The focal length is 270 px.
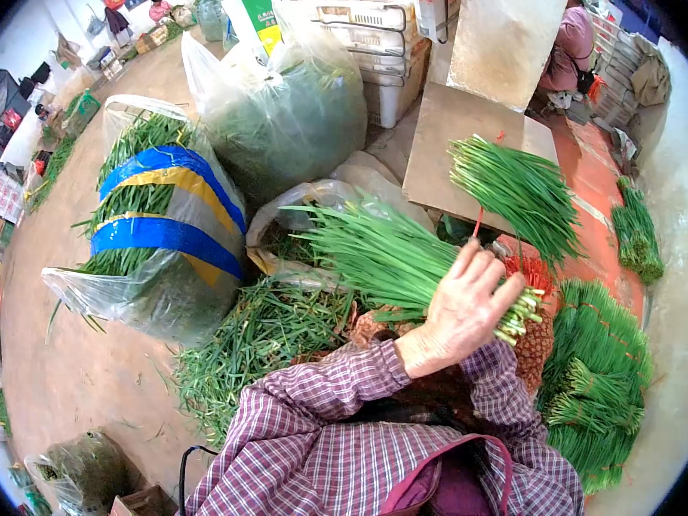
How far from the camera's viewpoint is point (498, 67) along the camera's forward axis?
509 millimetres

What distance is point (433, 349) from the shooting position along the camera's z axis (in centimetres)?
25.2

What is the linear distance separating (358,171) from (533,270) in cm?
69.9

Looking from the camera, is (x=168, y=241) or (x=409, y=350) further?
(x=168, y=241)

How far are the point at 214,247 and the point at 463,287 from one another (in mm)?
551

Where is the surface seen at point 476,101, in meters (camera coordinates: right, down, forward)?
(0.398, -0.464, 0.613)

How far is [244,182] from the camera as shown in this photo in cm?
74.8

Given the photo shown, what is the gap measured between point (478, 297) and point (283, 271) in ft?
1.971

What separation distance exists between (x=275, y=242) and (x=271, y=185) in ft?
0.599

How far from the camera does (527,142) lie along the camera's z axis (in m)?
0.549

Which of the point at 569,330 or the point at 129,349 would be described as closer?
the point at 569,330

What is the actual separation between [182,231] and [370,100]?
89.8 centimetres

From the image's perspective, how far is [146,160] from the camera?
1.392 ft

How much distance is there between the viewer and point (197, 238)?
505mm

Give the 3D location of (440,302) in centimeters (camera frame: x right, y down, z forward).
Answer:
(9.9, 4.5, 25.5)

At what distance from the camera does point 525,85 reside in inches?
19.99

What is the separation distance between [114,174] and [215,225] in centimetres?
30.8

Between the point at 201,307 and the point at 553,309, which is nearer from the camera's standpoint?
the point at 201,307

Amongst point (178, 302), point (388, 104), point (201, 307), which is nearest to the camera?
point (178, 302)

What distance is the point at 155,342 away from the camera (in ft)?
2.656

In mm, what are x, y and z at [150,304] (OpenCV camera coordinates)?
(-397, 96, 433)

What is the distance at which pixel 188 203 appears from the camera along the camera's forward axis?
0.466 meters

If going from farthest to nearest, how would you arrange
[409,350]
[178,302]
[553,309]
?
[553,309], [178,302], [409,350]
